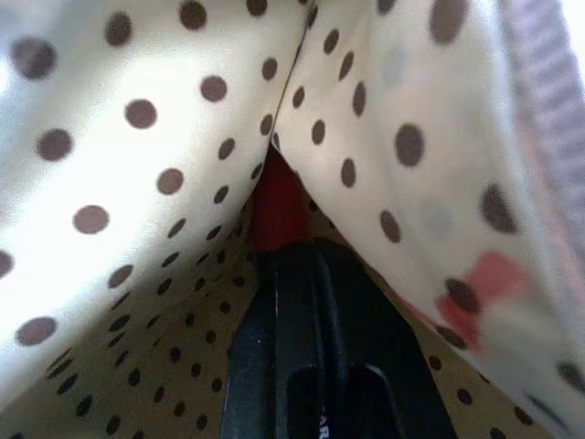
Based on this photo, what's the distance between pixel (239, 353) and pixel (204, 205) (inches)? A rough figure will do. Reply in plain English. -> Close to 1 inch.
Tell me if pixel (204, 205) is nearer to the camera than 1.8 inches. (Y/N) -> N
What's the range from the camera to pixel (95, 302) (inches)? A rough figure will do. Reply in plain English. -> Roughly 3 inches.
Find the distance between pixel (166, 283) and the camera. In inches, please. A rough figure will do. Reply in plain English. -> I'd say 3 inches.
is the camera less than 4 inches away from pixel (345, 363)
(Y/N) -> Y
